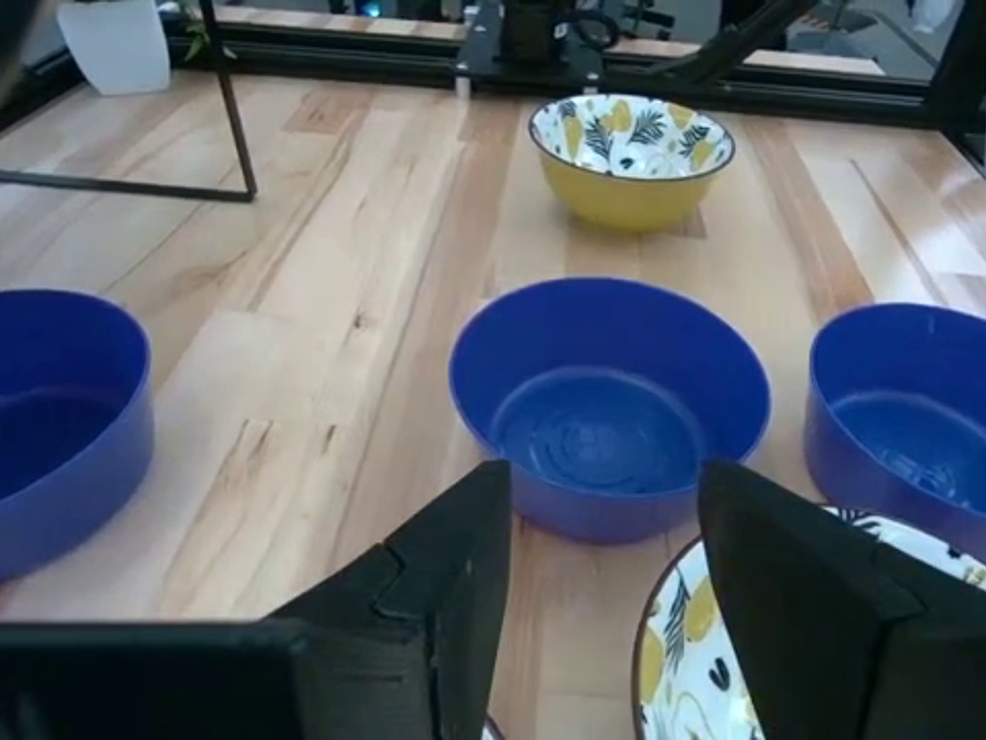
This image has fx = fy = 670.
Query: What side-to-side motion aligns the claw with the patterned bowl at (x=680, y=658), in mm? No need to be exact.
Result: right: 26mm
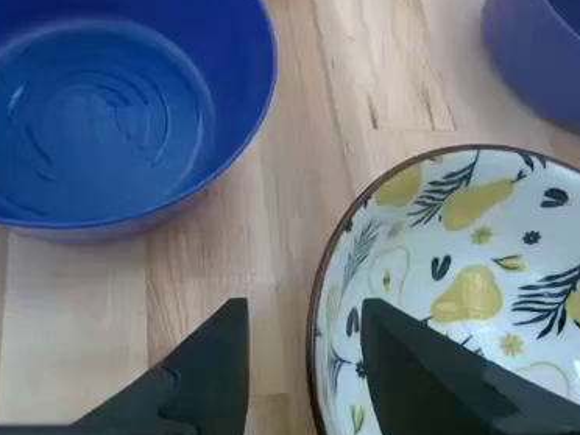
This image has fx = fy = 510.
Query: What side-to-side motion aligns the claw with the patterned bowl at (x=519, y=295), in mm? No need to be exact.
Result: right: 81mm
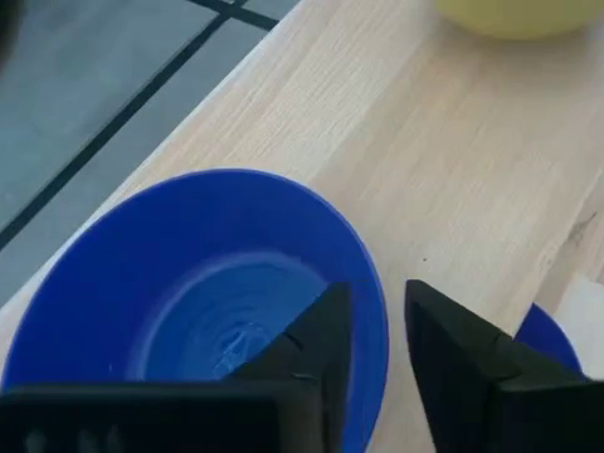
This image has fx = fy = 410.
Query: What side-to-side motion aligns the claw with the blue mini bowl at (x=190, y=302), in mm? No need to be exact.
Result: left: 71mm
